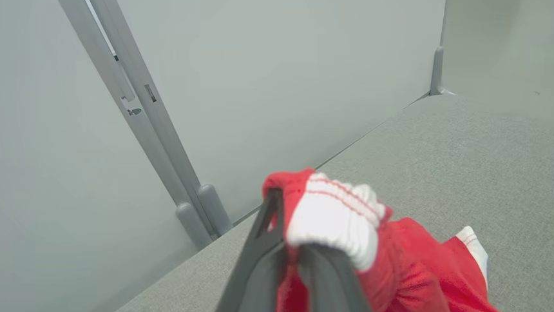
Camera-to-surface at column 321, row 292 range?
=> 67 mm
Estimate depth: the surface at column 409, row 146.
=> 520 mm
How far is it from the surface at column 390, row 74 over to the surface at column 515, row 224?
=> 718 mm
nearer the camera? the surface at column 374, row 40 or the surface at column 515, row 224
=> the surface at column 515, row 224
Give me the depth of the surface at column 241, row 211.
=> 820 mm
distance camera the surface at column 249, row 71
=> 687 mm
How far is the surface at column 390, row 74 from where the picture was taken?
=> 992 mm
